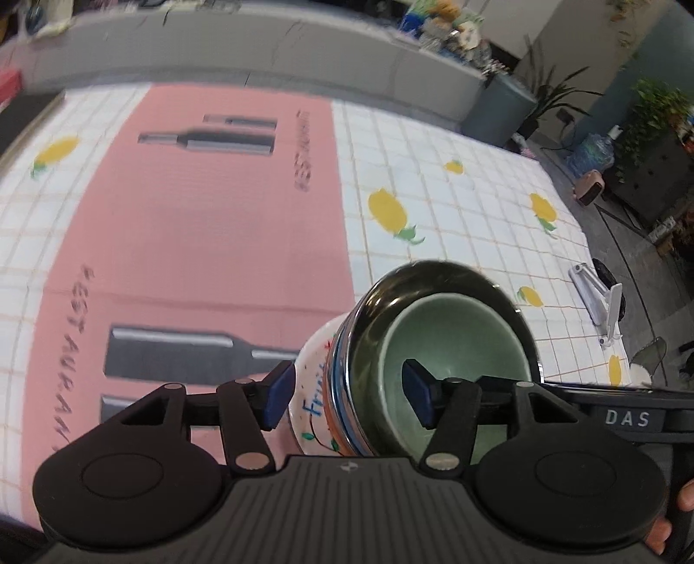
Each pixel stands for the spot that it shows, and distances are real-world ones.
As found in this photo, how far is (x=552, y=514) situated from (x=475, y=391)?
0.055m

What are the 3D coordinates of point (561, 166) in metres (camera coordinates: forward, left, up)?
(1.928, -1.616, 0.936)

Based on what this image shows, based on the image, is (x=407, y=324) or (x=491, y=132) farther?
(x=491, y=132)

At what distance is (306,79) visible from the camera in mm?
1285

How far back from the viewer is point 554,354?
1.176 feet

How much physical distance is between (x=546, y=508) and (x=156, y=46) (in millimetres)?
1706

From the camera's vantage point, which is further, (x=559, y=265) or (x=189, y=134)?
(x=559, y=265)

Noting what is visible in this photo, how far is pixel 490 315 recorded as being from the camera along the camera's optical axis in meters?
0.173

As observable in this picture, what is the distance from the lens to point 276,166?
35.5cm

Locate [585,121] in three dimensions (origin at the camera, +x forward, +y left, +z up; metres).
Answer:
(1.712, -1.808, 1.281)

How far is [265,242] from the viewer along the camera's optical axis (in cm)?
30.1

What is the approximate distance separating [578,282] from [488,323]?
41.8cm

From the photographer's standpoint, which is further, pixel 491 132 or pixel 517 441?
pixel 491 132

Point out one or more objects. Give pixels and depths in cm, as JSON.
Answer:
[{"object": "pale green bowl", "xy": [455, 342], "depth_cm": 17.1}, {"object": "steel bowl", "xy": [433, 271], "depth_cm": 17.3}, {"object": "pink mat", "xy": [195, 243], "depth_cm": 27.7}, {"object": "white painted plate", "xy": [313, 393], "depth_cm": 22.2}, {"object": "white metal stand", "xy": [601, 304], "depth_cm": 42.5}]

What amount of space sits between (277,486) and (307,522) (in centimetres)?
1.1

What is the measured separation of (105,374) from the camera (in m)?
0.196

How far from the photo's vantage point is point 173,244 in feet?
0.881

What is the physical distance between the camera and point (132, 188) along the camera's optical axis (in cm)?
28.0
